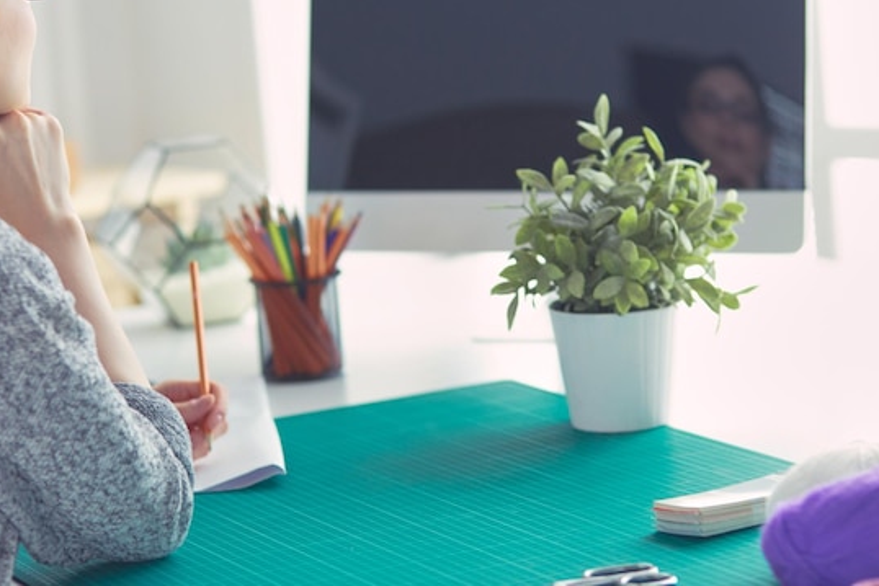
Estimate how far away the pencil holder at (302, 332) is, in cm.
235.4
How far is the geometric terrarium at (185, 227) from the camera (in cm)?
268.3
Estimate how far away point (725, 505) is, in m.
1.727
